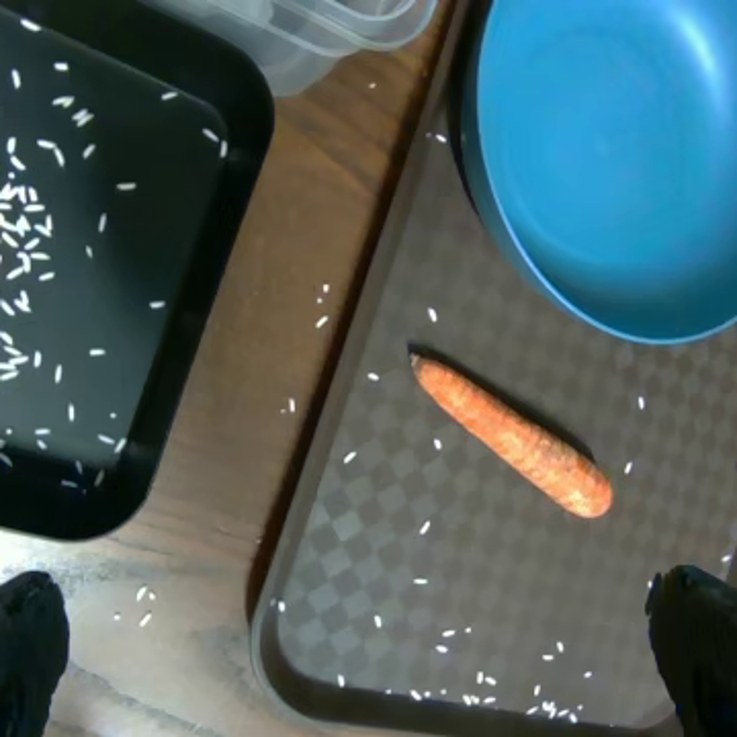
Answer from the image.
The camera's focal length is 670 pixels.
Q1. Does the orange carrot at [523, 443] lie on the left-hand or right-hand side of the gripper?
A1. right

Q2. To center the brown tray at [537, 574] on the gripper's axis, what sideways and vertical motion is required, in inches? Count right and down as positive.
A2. 3.8, 7.0

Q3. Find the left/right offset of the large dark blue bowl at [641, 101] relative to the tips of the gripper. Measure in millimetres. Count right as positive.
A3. 152

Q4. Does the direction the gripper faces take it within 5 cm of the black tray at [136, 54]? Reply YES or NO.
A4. NO

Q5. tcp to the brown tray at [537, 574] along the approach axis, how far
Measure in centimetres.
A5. 19.5

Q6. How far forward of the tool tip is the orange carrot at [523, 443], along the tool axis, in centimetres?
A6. 20.7

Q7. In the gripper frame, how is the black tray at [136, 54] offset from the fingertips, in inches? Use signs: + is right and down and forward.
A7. -3.3, -2.7, 8.3

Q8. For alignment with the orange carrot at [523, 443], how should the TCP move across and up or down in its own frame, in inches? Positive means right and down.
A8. 3.3, 4.1

